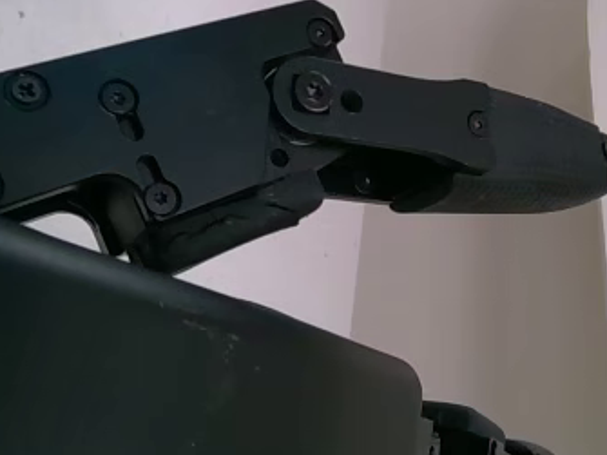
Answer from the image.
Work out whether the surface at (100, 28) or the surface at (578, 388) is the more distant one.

I think the surface at (578, 388).

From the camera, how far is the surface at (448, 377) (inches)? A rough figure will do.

Estimated at 36in.

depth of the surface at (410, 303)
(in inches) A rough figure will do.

About 38in from the camera.

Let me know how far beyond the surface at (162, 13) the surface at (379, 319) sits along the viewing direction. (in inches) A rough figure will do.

My estimate is 20in.

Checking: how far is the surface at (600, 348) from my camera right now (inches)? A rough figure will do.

33in, roughly.

